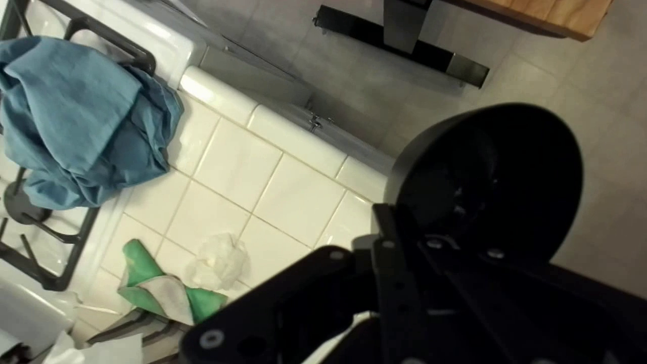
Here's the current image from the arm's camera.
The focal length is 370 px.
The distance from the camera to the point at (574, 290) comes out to ten centimetres.
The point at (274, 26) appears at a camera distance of one hundred forty-eight centimetres.
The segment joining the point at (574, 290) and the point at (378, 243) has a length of six centimetres.
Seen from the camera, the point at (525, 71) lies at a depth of one hundred thirty-eight centimetres.
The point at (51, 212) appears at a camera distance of sixty-six centimetres.
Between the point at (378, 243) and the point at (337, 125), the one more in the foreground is the point at (378, 243).
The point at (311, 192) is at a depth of fifty-seven centimetres.
